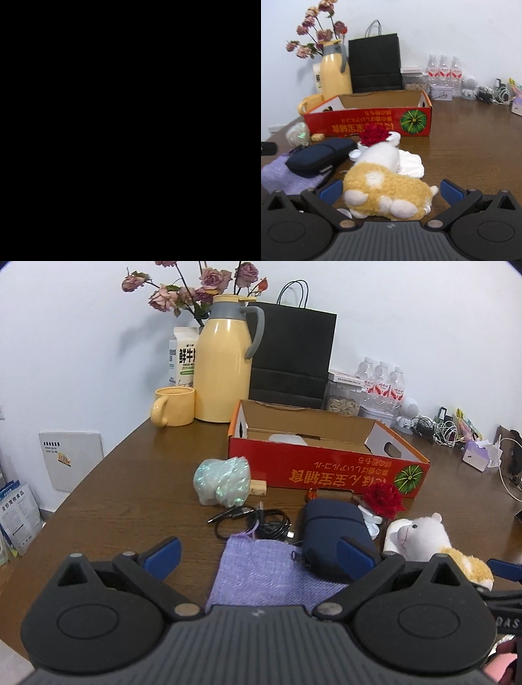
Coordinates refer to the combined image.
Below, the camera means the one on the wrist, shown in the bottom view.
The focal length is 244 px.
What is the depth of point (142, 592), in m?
0.07
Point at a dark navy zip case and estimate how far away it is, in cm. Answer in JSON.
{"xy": [333, 532], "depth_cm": 21.4}
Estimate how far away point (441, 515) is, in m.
0.33
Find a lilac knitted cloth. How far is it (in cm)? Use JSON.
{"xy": [264, 574], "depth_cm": 18.9}
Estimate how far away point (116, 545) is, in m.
0.22
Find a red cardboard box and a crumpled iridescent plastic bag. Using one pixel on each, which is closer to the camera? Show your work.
Red cardboard box: pixel (326, 470), depth ≈ 33.1 cm
Crumpled iridescent plastic bag: pixel (222, 484), depth ≈ 26.7 cm
Comparison: 26.7 < 33.1
Answer: crumpled iridescent plastic bag
